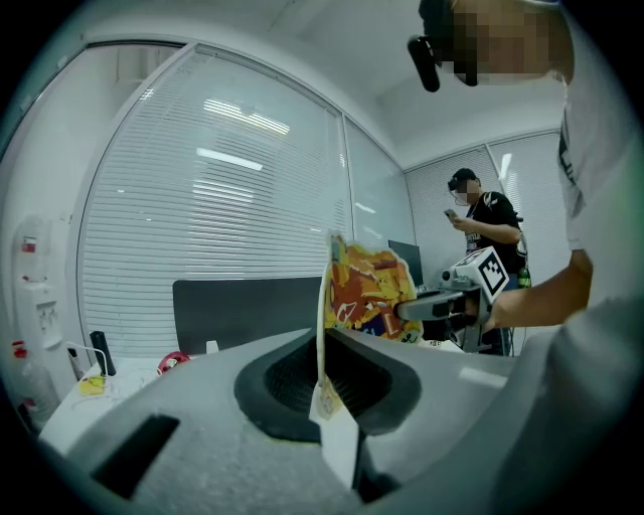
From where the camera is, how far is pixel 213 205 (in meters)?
0.467

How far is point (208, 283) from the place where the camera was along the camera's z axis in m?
0.405

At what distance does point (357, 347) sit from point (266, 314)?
526 mm

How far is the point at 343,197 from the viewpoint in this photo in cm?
94.2

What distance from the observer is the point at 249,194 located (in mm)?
556

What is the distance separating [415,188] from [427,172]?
0.932 ft

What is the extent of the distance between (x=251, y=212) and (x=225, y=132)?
0.397 m

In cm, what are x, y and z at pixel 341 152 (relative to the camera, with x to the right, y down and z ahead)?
(14.6, -75.9, 99.3)

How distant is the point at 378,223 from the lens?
4.003ft

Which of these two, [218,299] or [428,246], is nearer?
[218,299]

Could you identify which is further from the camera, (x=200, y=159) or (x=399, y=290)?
(x=200, y=159)

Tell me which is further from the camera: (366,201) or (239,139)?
(366,201)

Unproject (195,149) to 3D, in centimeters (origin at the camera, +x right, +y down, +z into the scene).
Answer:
(-48.4, -40.6, 41.1)

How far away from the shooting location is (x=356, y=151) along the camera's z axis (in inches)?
44.87

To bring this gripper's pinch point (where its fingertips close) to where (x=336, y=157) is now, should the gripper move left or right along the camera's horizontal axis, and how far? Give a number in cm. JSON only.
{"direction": "right", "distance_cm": 9.4}

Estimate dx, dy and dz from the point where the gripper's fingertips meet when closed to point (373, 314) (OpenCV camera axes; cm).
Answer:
(6.0, 2.5, 7.6)

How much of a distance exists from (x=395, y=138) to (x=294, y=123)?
6.866 feet

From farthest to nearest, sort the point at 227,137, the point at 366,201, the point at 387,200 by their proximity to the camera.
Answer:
the point at 387,200
the point at 366,201
the point at 227,137

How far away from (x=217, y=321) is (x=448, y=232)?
2259 millimetres

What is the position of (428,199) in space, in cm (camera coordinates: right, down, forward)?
(141.4, -73.6, 171.6)

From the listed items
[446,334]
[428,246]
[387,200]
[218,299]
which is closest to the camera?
[446,334]

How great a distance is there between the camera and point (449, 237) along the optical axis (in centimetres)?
153.8

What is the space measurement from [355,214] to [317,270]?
508 mm

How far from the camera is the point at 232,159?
513 millimetres

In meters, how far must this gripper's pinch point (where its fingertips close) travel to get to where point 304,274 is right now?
0.589

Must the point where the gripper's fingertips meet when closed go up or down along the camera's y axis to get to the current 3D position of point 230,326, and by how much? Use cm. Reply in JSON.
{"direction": "down", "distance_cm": 18.5}

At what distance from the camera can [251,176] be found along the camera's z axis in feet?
1.853
